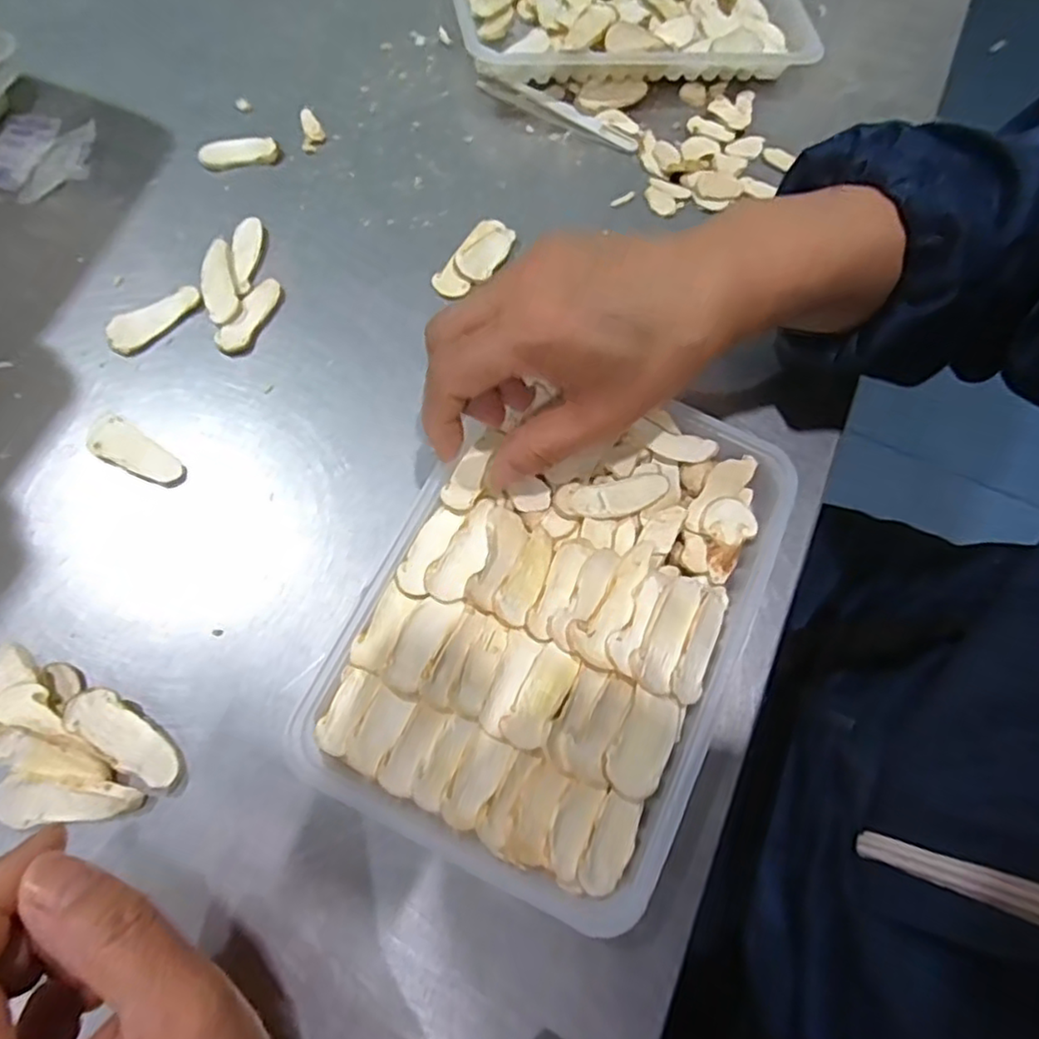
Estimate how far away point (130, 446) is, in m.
0.334
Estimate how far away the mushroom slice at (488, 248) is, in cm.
38.7
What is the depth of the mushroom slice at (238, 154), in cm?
40.3
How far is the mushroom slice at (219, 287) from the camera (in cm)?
37.1
